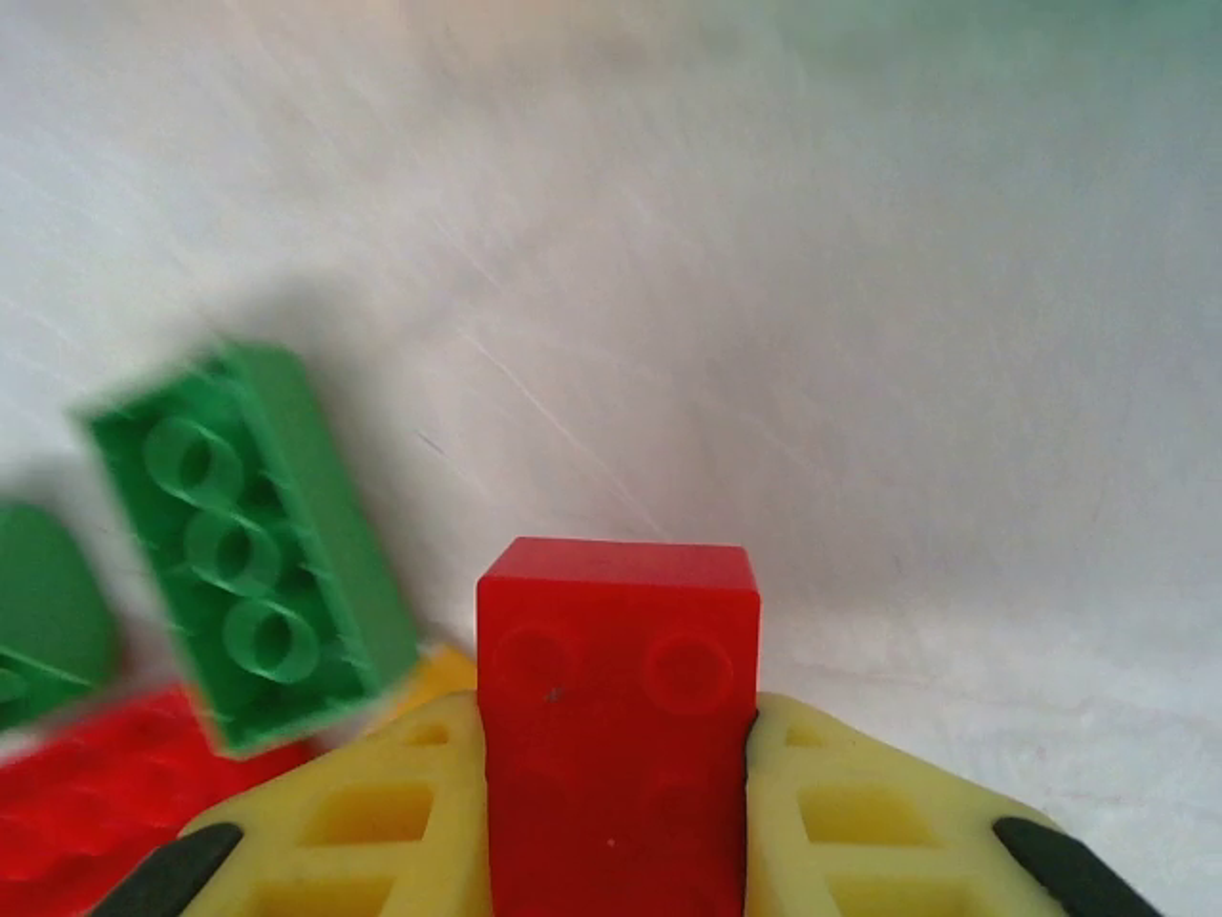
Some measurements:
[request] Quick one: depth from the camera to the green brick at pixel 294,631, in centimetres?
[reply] 13
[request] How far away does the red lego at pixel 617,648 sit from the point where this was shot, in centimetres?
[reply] 8
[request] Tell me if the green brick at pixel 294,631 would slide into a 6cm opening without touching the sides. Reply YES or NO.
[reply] YES
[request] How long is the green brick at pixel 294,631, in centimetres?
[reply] 6
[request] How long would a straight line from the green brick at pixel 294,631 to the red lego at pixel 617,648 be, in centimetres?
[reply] 7
